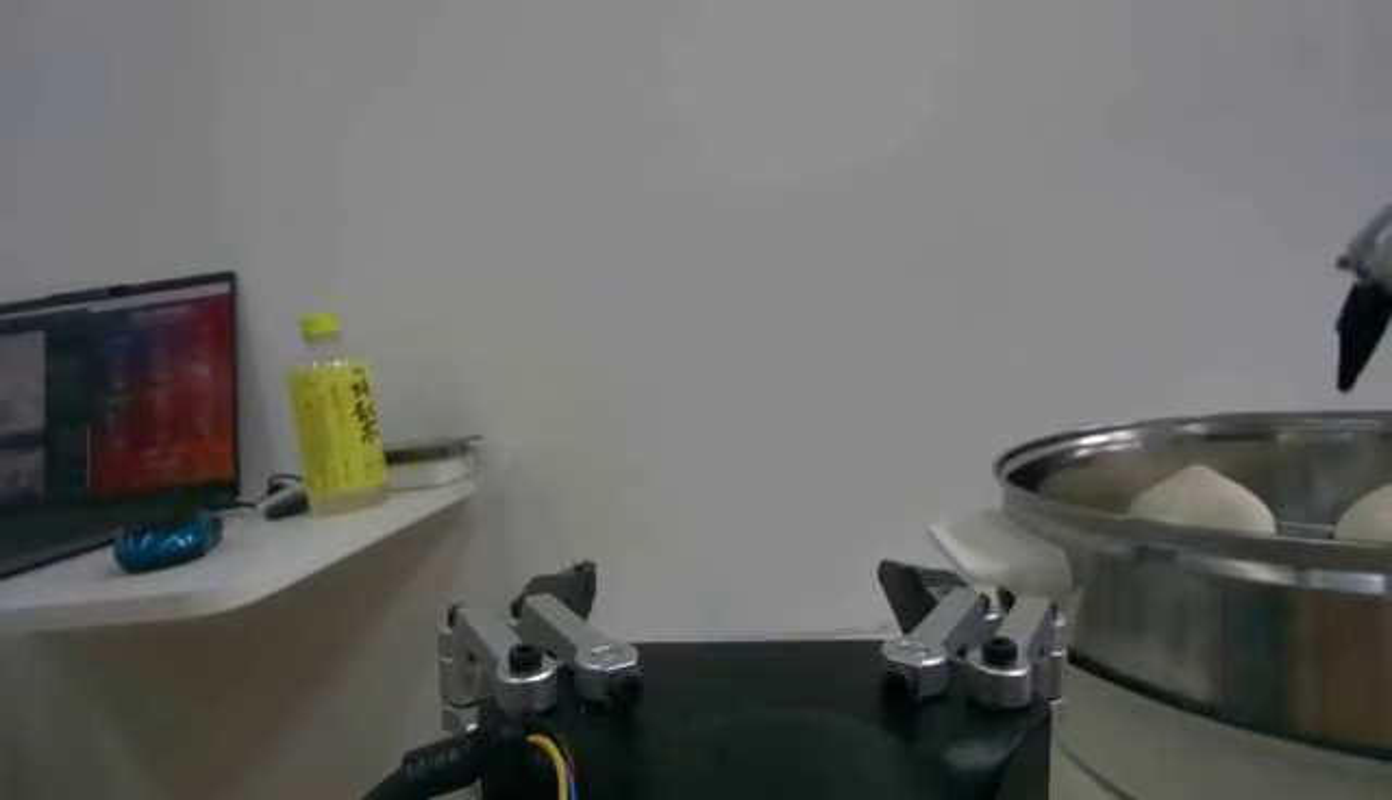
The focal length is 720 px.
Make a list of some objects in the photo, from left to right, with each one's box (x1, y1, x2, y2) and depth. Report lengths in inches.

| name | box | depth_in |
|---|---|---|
| black laptop | [0, 274, 239, 576] | 28.7 |
| blue computer mouse | [113, 511, 222, 574] | 18.8 |
| yellow beverage bottle | [287, 313, 387, 515] | 23.0 |
| silver metal container | [996, 413, 1392, 761] | 9.5 |
| white steamed bun | [1129, 465, 1277, 535] | 16.1 |

